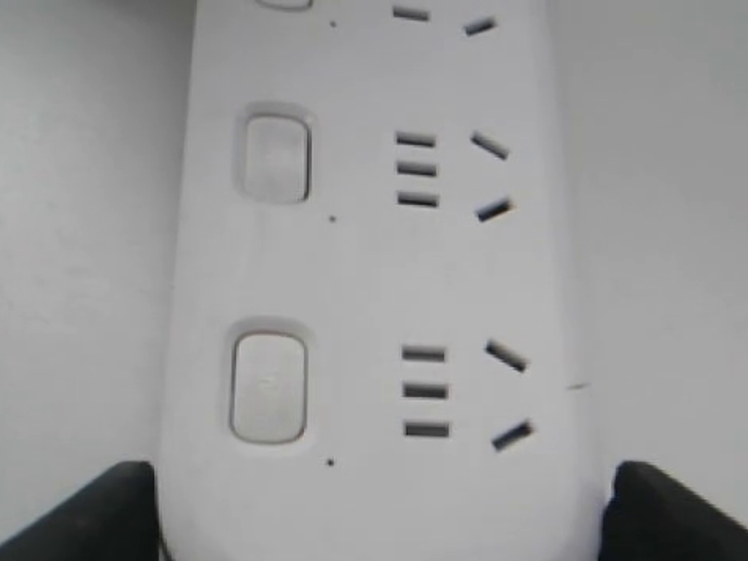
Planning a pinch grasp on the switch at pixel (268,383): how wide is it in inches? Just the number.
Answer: 0.4
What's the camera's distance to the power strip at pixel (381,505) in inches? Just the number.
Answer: 4.1
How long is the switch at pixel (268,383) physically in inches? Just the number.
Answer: 0.6
